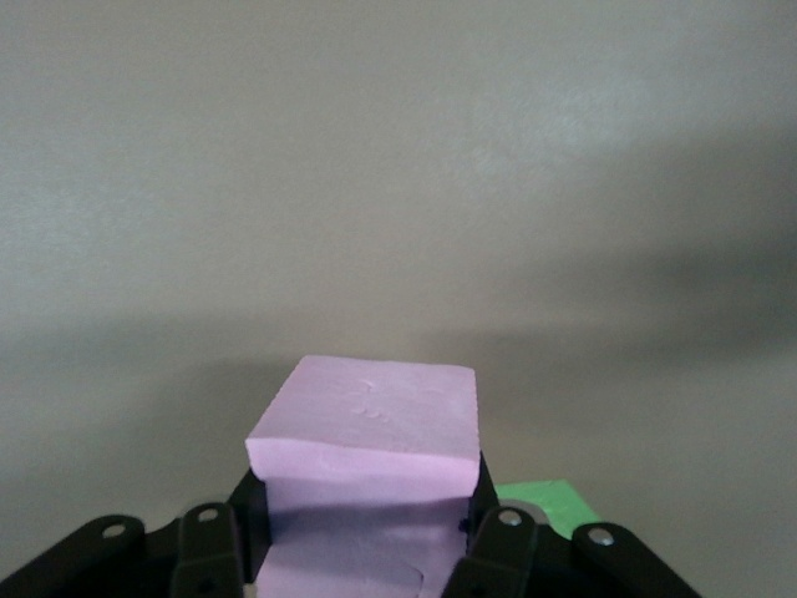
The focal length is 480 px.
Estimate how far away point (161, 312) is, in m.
0.28
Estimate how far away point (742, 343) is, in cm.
31.4
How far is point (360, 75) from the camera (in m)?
0.27
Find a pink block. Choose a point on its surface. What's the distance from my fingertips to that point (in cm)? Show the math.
Where the fingertips would meet: at (372, 487), depth ~ 16.4 cm
Pink block: at (364, 447), depth ~ 12.1 cm
Ahead = object depth - fingertip depth = 12.1 - 16.4 = -4.3 cm
Right of the fingertips ~ 0.1 cm
Down from the fingertips ~ -2.6 cm
Total distance = sqrt(ahead**2 + right**2 + down**2) = sqrt((-4.3)**2 + 0.1**2 + (-2.6)**2) = 5.0 cm
